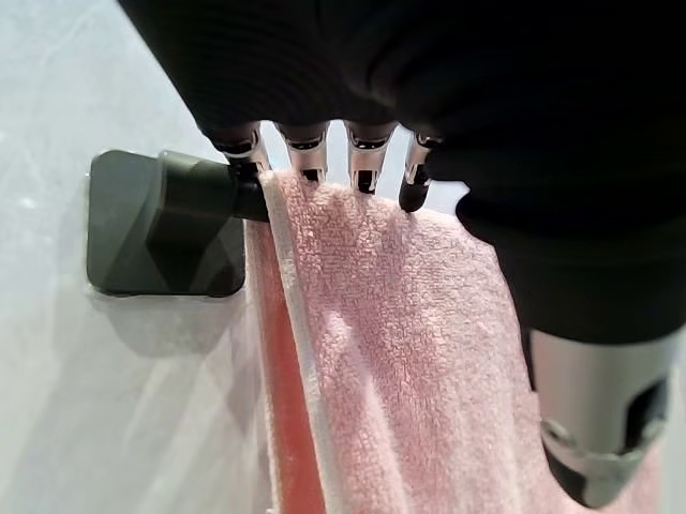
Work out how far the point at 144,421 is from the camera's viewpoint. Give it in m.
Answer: 0.147
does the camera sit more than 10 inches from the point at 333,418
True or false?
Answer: False
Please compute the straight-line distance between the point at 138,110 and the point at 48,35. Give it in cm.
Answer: 4.7
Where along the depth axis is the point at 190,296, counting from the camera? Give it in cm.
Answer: 16.5
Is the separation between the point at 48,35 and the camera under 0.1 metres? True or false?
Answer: False
